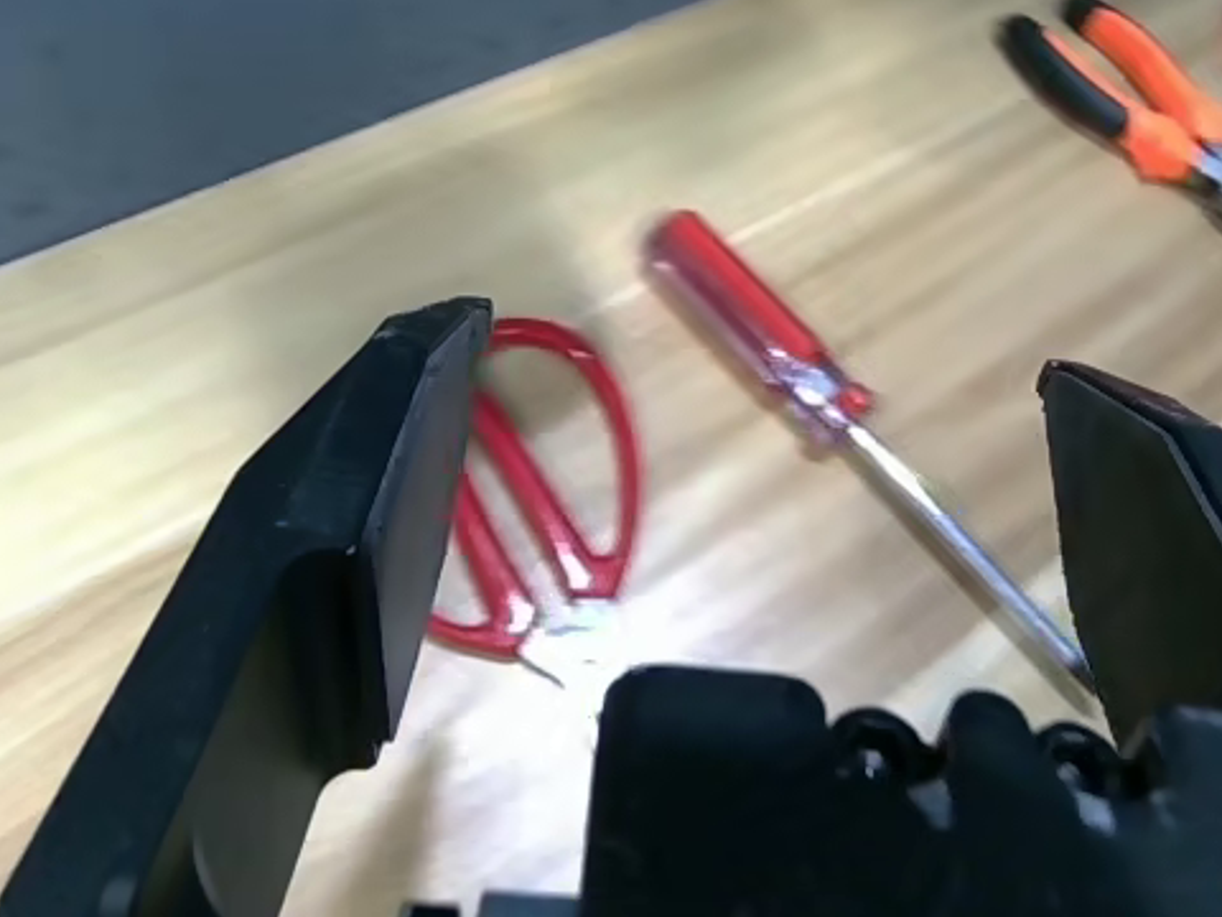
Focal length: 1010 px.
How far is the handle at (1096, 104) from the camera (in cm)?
38.4
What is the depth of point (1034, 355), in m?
0.312
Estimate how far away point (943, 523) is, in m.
0.275
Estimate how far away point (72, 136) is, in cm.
25.3
